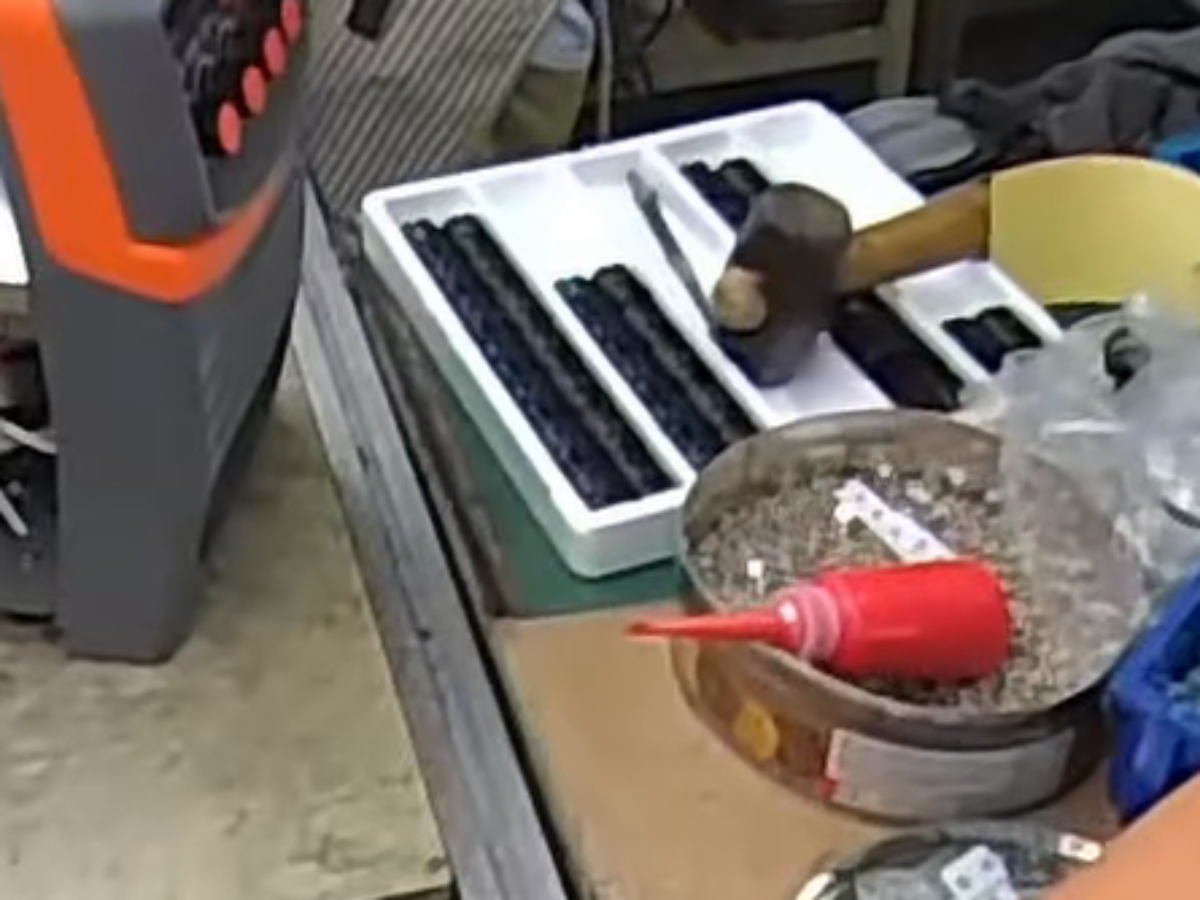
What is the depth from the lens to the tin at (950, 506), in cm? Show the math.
Edges: (674, 674), (1099, 677)
Actual size across the line of sight ≈ 17.9 cm
Size in the image = √((1099 - 674)² + (677 - 674)²) = 425 px
Focal length ≈ 1960 px
Distance from the camera = focal length · actual size / size in the image = 1960 · 17.9 / 425 = 82.6 cm
